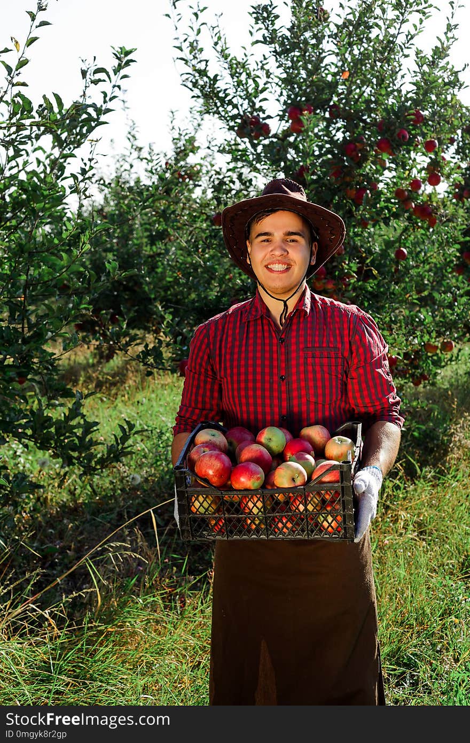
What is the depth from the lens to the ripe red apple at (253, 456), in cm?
181.2
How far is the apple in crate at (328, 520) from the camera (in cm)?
164.9
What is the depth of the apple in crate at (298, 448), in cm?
186.8
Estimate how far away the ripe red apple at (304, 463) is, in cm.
178.9
